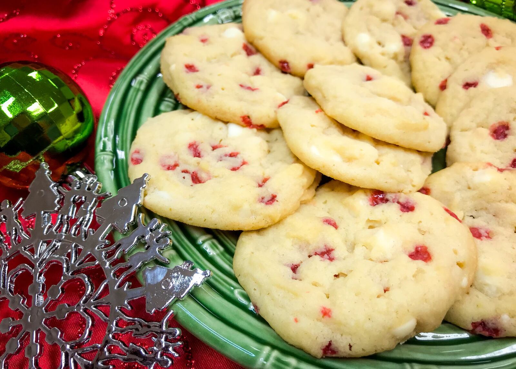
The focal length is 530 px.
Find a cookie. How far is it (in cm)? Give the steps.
Location: (357, 269)
Edge pixels: (241, 284), (474, 255)
Size in the image = sqrt((474 - 241)^2 + (284 - 255)^2) = 235 px
Actual size: about 7.2 cm
Distance = focal length * actual size / size in the image = 530 * 7.2 / 235 = 16.2 cm
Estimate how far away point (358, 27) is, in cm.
21.8
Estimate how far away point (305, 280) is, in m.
0.162
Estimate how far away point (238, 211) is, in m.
0.172
